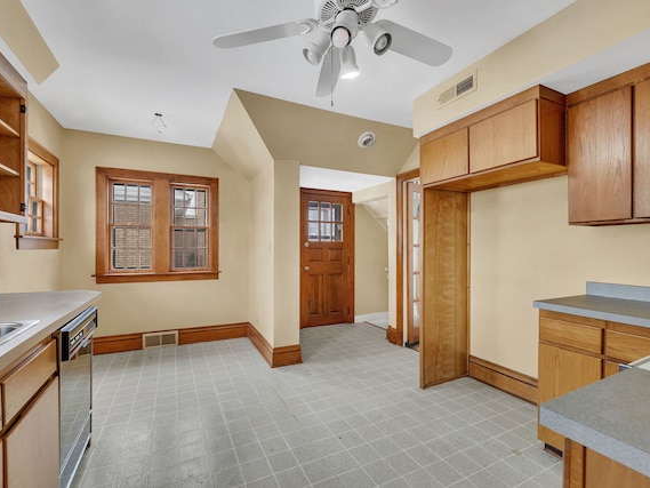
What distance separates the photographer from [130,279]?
12.6 feet

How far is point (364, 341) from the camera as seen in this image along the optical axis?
4301mm

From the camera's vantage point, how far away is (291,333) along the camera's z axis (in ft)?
11.4

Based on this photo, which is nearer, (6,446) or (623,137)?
(6,446)

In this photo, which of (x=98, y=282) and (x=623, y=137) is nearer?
(x=623, y=137)

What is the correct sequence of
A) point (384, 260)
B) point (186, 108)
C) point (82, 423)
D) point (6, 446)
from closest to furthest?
point (6, 446) → point (82, 423) → point (186, 108) → point (384, 260)

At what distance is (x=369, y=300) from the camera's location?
5421mm

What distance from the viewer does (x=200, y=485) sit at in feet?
5.64

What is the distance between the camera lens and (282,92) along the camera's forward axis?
2.79m

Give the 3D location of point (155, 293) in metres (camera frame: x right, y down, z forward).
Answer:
(-2.14, 0.62, 3.97)

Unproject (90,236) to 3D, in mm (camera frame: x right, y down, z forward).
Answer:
(-2775, -94, 3710)

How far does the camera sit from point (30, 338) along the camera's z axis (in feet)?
3.83

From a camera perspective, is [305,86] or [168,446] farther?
[305,86]

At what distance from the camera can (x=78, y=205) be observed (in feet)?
12.0

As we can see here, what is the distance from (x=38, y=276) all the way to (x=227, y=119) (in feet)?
7.83

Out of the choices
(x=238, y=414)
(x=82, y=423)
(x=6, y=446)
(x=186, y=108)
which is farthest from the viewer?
(x=186, y=108)

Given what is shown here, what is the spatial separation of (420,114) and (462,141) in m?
0.52

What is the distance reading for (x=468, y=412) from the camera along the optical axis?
8.07 feet

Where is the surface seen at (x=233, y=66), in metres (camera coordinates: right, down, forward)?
(-0.70, -1.35, 2.41)

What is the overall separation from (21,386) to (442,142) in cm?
294

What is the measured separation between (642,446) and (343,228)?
4.72m

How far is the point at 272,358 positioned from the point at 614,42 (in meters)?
3.49

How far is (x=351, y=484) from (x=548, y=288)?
6.74 ft
